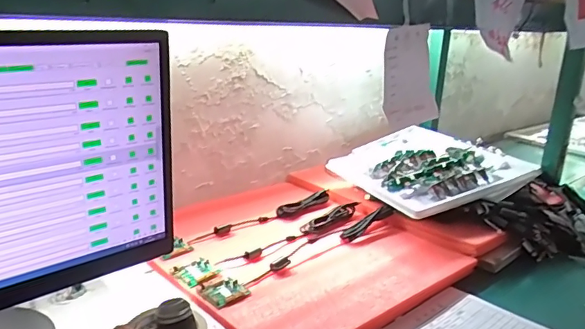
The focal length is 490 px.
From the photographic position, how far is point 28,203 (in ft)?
1.862

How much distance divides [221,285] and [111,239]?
17.4 centimetres

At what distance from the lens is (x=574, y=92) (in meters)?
1.010

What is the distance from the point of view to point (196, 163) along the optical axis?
3.254ft

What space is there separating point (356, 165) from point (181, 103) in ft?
1.231

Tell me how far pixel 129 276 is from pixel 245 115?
1.392ft

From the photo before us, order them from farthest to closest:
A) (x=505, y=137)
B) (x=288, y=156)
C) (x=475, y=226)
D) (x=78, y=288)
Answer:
1. (x=505, y=137)
2. (x=288, y=156)
3. (x=475, y=226)
4. (x=78, y=288)

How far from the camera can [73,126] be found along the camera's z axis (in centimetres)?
56.4

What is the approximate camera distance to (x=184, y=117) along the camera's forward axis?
944 mm

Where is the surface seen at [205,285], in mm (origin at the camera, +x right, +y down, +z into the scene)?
(-127, 176, 717)

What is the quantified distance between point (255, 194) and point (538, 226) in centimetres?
58.0

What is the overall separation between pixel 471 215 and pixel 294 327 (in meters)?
0.433

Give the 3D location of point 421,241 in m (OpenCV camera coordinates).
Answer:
(0.234, 0.139, 0.890)

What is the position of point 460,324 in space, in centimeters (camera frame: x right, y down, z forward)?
(23.7, 22.7, 69.7)

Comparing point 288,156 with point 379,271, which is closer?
point 379,271

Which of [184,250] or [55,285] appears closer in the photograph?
[55,285]

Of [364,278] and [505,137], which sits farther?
[505,137]

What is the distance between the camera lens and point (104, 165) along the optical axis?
59.9cm

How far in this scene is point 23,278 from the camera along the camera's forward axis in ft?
1.940

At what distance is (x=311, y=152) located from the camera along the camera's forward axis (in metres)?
1.175

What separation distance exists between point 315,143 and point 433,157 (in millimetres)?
289

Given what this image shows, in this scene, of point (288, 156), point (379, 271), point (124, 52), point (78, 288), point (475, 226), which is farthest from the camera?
point (288, 156)

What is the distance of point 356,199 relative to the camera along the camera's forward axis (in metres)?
1.020
